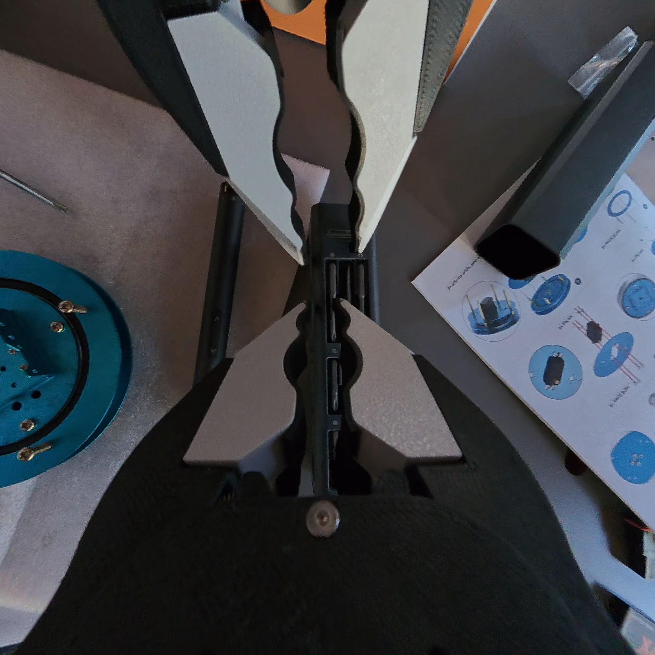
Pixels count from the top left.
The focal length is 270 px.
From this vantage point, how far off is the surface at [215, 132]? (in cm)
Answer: 9.0 centimeters.
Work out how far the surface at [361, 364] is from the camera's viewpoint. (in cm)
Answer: 9.2 centimeters.
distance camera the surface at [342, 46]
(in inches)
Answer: 3.1 inches.
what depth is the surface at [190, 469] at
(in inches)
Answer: 2.5 inches.
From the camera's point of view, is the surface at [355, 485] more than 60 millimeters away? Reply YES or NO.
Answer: YES.
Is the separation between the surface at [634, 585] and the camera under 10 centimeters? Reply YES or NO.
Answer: NO.
